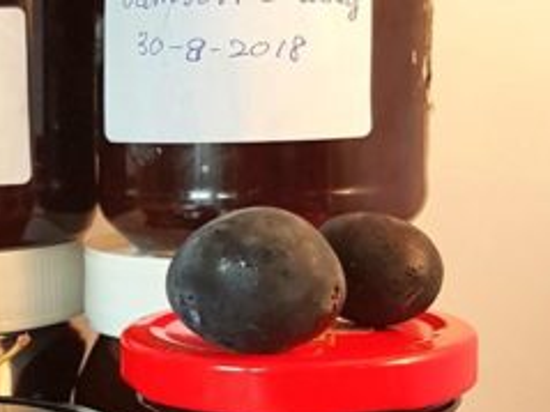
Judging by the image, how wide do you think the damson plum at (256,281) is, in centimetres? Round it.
about 3 cm
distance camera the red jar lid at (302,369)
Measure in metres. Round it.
about 0.41 m
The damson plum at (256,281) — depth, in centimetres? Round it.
about 40 cm
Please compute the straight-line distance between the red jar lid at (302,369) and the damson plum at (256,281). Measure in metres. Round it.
about 0.02 m
